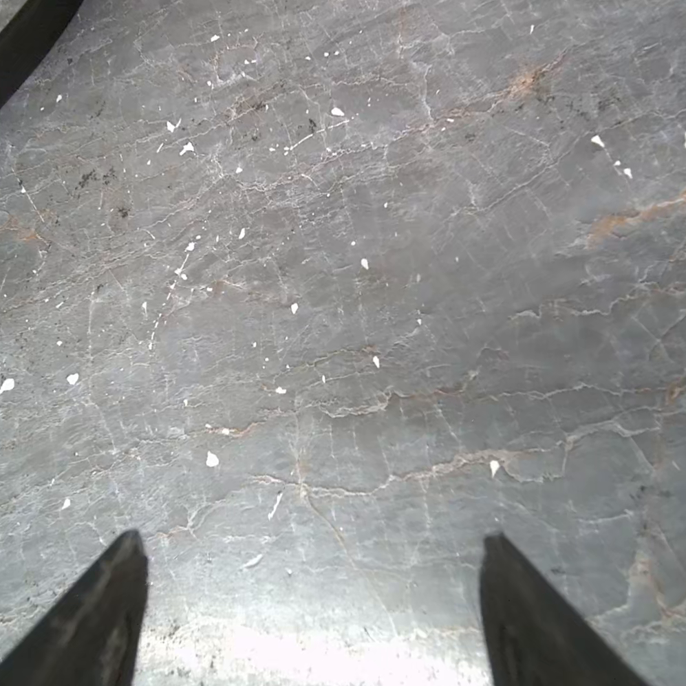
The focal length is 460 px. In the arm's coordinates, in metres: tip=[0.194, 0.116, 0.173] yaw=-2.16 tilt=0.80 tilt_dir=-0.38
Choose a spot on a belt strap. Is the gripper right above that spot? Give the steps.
Belt strap: pixel (18, 47)
Going straight down, the gripper lands at: (391, 491)
Error right in the image ≈ -0.284 m
Error up in the image ≈ 0.307 m
Image right, in the arm's axes = (cos(yaw), sin(yaw)) = (cos(-2.16), sin(-2.16)) = (-0.556, -0.831)
Image up, in the arm's axes = (-sin(yaw), cos(yaw)) = (0.831, -0.556)
Move = error right · image right + error up · image up = -0.284 · (-0.556, -0.831) + 0.307 · (0.831, -0.556) = (0.413, 0.065) m
New position = tip + move = (0.194, 0.116) + (0.413, 0.065) = (0.607, 0.181) m
Length of the move = √(0.413² + 0.065²) = 0.418 m
Lined up (within 0.02 m)? 0.418 ≥ 0.02, so no
